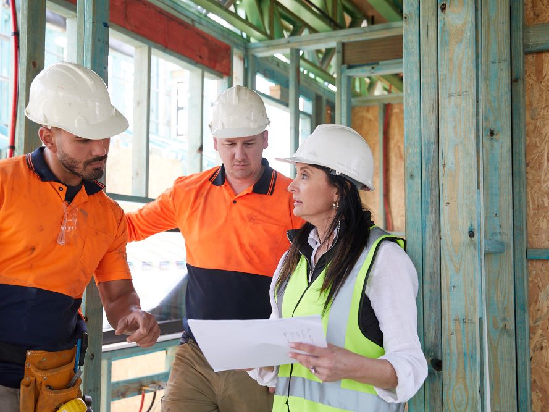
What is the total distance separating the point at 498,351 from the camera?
111 inches

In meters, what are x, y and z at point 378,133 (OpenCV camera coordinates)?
(1.39, -0.98, 7.55)

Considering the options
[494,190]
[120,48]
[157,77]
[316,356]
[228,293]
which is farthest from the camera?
[157,77]

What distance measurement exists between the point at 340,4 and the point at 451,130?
180 inches

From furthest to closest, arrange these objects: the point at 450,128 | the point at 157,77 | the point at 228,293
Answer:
the point at 157,77
the point at 228,293
the point at 450,128

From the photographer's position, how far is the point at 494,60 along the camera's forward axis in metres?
2.86

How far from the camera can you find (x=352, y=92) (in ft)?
25.1

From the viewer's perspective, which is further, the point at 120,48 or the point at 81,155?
the point at 120,48

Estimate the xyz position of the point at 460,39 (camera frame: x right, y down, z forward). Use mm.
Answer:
(540, -481, 1629)

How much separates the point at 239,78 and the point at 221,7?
0.74m

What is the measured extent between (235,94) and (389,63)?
2691 mm

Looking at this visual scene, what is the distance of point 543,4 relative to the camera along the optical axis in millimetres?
2967

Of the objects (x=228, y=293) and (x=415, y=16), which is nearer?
(x=415, y=16)

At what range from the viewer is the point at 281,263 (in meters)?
1.87

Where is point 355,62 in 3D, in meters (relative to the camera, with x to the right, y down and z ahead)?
(0.72, -1.29, 5.04)

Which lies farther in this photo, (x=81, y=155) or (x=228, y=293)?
(x=228, y=293)

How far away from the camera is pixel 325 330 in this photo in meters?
1.53

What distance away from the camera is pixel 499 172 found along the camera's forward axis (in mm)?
2868

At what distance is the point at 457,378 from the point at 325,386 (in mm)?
377

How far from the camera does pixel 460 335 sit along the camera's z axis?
1.59m

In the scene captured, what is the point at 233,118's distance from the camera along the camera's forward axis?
2.49 metres

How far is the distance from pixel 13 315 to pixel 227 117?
1224mm

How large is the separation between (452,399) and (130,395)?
9.69 ft
